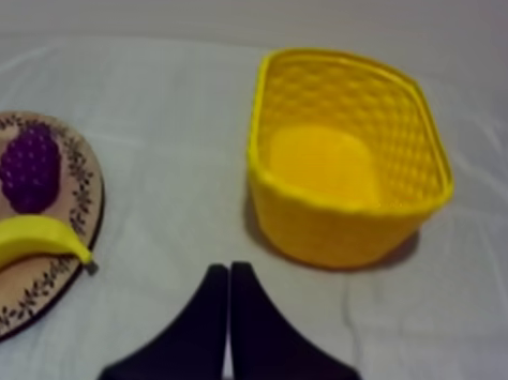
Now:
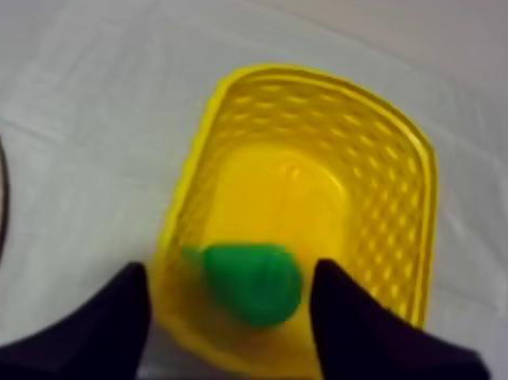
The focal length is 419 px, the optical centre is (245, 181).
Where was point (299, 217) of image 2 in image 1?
[337, 169]
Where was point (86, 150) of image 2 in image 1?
[162, 147]
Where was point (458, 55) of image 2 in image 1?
[421, 51]
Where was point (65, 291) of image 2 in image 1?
[163, 242]
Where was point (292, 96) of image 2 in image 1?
[309, 75]
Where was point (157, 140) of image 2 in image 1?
[216, 135]
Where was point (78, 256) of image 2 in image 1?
[170, 215]
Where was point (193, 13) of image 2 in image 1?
[219, 59]
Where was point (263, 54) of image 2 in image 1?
hidden
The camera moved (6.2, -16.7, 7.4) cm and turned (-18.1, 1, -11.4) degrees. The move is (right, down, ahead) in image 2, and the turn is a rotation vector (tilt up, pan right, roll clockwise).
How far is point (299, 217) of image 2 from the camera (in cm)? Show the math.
Same point in image 1: (337, 169)
Lens distortion: small
Corrected for the turn = (337, 169) rotated by (18.1, -1, 11.4) degrees = (348, 51)
Parallax in y = 51 - 217 = -166 px
Pixels from centre = 51 - 181 = -130 px
Depth = (focal length * move down - pixels from centre * move ahead) / parallax = (419 * (-16.7) - (-130) * 7.4) / (-166) = (-6997.3 - (-962)) / (-166) = -6035.3 / (-166) = 36.4 cm
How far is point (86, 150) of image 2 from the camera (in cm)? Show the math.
Same point in image 1: (162, 147)
Lens distortion: too large to triangulate
Depth by eye ~ 34.6 cm
